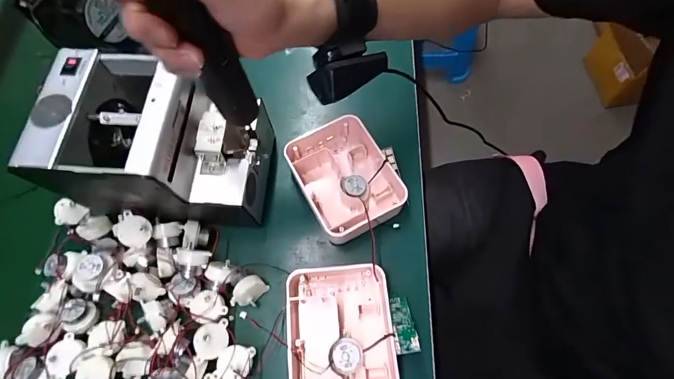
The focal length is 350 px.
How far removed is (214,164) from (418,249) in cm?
24.2

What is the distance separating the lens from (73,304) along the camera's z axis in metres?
0.355

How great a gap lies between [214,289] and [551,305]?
14.41 inches

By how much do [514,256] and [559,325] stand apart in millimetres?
84

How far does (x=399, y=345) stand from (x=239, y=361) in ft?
0.497

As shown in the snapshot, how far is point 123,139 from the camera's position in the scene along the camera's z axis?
1.185ft

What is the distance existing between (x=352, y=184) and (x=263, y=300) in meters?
0.159

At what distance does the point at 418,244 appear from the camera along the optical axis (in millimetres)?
405

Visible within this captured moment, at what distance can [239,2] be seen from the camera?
19.5cm

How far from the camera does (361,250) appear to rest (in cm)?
39.8

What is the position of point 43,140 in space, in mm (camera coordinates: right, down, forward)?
(-243, -40, 290)

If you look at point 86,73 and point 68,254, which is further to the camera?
point 68,254

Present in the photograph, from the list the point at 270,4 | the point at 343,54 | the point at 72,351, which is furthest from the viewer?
the point at 72,351

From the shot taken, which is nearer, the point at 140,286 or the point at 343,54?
the point at 343,54

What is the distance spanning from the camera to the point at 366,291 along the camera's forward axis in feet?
1.228

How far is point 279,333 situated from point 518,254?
296 mm

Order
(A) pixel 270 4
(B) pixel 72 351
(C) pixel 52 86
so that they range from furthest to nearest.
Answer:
(B) pixel 72 351 → (C) pixel 52 86 → (A) pixel 270 4

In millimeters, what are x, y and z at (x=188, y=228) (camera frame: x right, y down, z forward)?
(-162, 43, 384)

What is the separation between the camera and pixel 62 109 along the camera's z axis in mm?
298

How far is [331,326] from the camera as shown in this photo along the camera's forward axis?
36.2cm

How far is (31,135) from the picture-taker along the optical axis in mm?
291

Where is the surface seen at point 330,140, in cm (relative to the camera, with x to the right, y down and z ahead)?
(-0.9, -6.2, 43.6)
